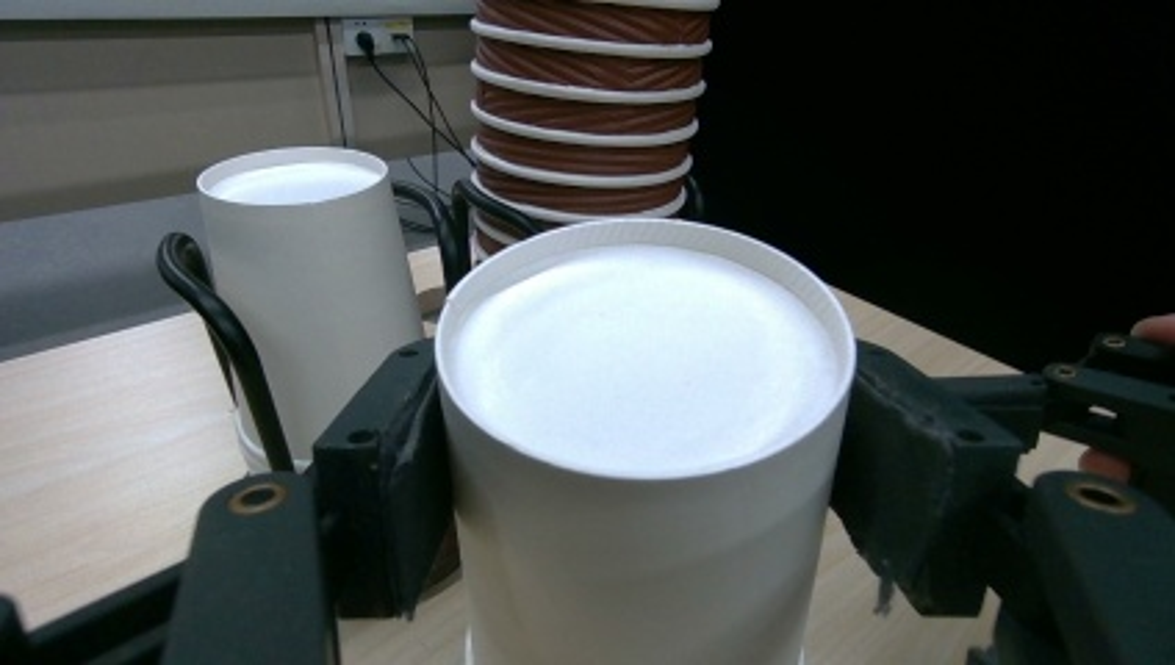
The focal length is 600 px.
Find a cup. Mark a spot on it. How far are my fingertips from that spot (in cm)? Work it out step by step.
Where the fingertips would meet: at (638, 373), depth ≈ 11.4 cm
Cup: at (647, 347), depth ≈ 8.7 cm
Ahead = object depth - fingertip depth = 8.7 - 11.4 = -2.7 cm
Right of the fingertips ≈ -0.1 cm
Down from the fingertips ≈ -0.5 cm
Total distance = sqrt(ahead^2 + right^2 + down^2) = sqrt((-2.7)^2 + (-0.1)^2 + (-0.5)^2) = 2.7 cm
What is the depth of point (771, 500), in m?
0.071
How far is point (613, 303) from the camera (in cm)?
9.4
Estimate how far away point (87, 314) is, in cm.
144.4
